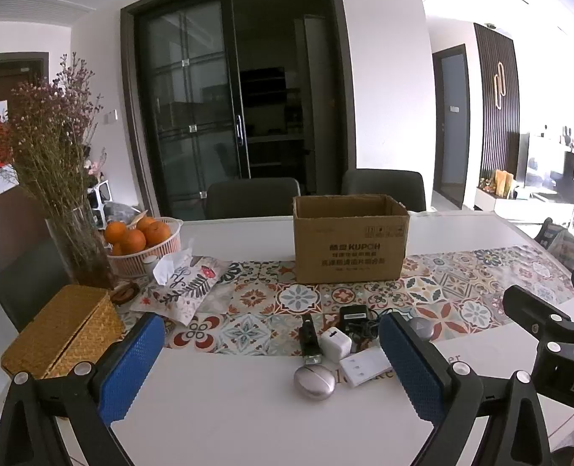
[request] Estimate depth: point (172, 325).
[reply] 45.1 cm.
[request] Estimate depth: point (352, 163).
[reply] 162.8 cm.
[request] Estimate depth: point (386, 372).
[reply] 33.4 cm.
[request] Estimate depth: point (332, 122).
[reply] 172.1 cm.
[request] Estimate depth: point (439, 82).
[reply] 293.4 cm.
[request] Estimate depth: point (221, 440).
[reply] 25.0 cm.
